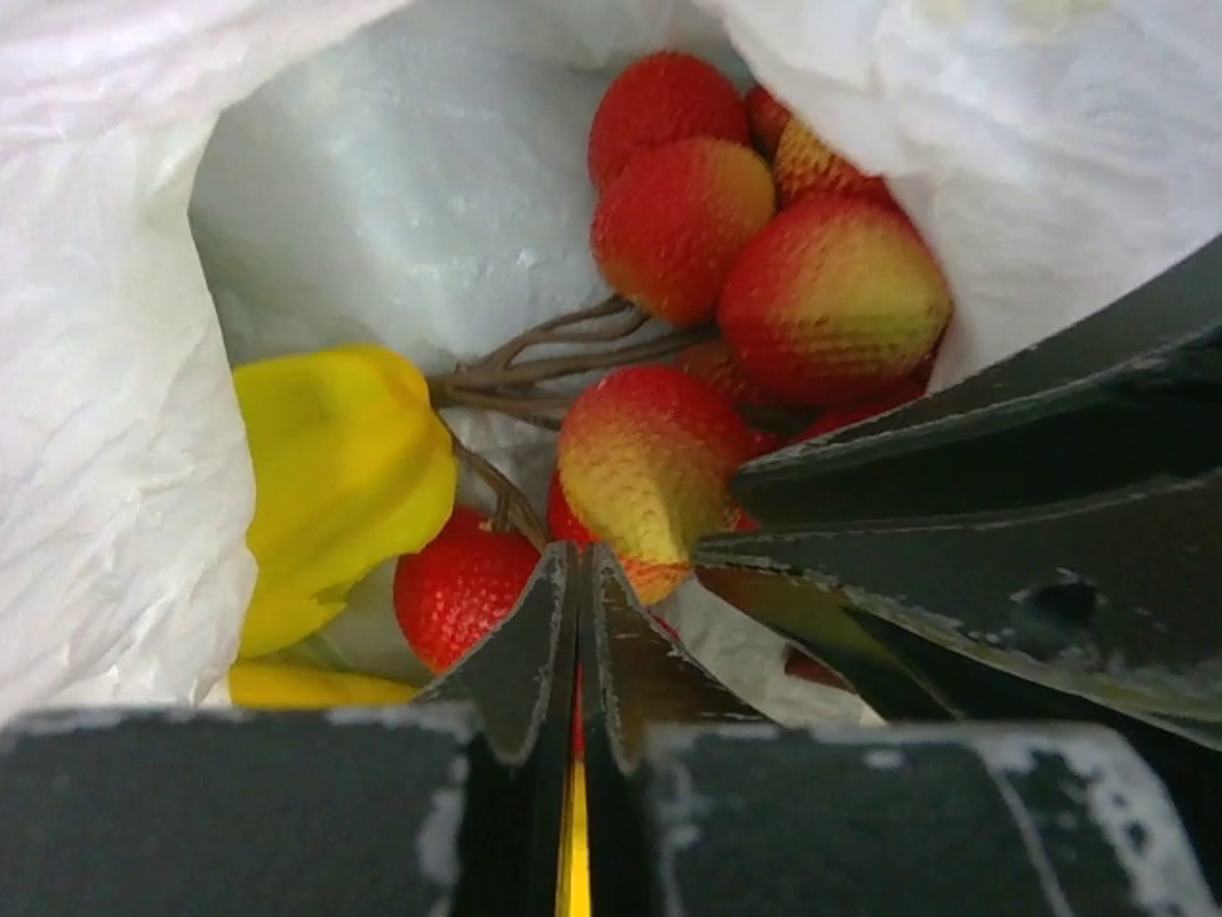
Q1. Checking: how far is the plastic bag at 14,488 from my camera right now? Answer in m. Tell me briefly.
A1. The distance between the lens and the plastic bag at 14,488 is 0.081m.

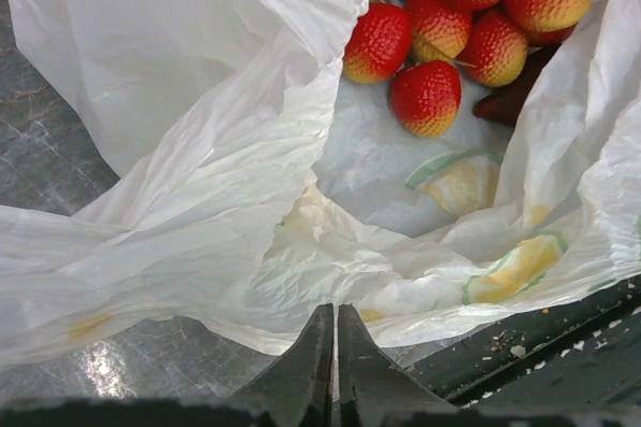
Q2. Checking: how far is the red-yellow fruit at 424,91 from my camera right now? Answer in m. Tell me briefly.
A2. The distance between the lens and the red-yellow fruit at 424,91 is 0.232m.

